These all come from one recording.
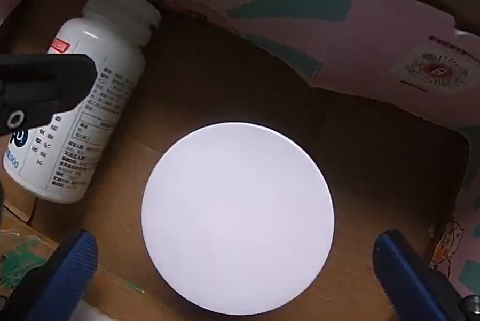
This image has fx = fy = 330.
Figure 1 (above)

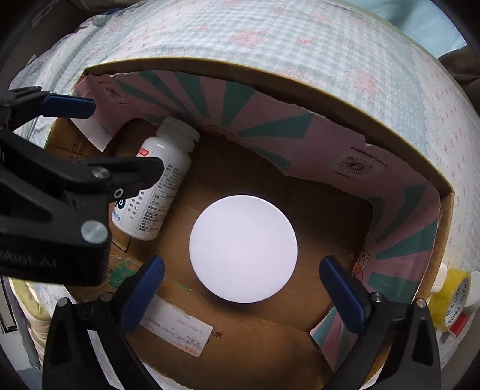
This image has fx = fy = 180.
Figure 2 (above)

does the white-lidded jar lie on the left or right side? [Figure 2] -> Left
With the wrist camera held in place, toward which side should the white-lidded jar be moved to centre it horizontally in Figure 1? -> Right
